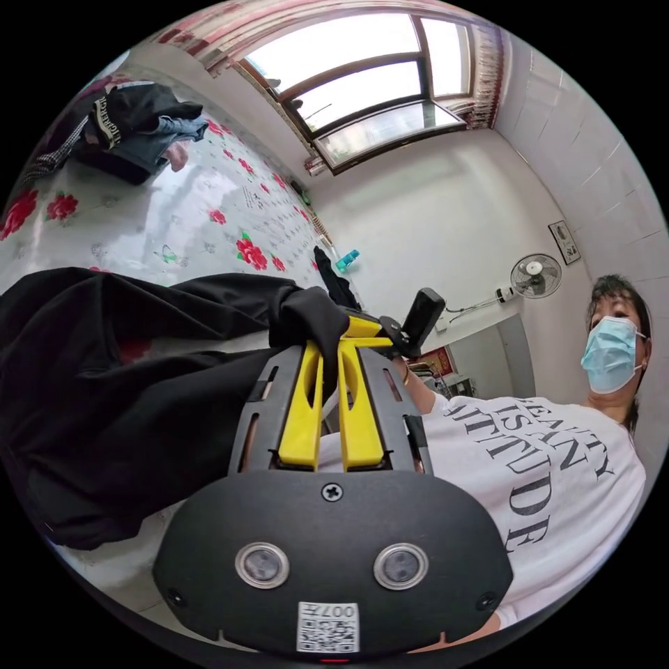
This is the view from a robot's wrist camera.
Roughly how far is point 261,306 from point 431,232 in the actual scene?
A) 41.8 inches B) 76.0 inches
B) 76.0 inches
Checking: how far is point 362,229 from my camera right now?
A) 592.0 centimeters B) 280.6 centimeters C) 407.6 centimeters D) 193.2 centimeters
D) 193.2 centimeters
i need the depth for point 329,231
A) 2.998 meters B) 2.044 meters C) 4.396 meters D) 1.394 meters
B) 2.044 meters
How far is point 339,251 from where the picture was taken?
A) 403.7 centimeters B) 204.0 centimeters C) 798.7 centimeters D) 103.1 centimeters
B) 204.0 centimeters
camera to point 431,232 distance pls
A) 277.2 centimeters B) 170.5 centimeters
B) 170.5 centimeters
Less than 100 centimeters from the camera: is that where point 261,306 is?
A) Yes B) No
A) Yes
